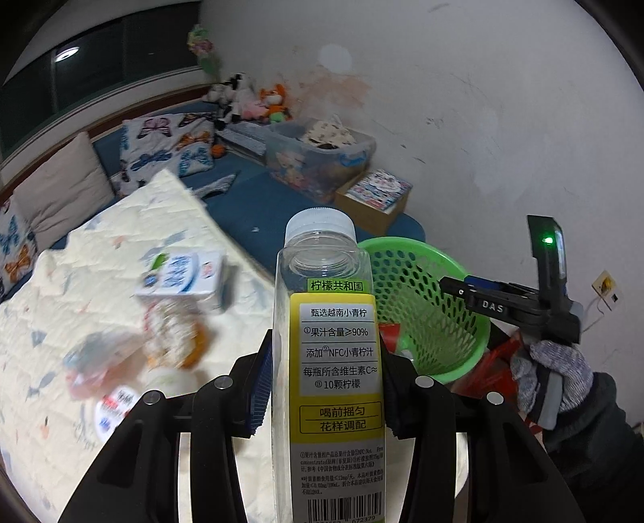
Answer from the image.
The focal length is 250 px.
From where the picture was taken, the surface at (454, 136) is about 680 mm away.
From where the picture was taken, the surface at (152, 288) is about 226 mm away.
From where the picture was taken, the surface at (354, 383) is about 84 mm away.
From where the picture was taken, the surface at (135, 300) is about 260 mm away.
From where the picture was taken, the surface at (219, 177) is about 1093 mm away.
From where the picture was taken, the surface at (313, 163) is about 853 mm away.
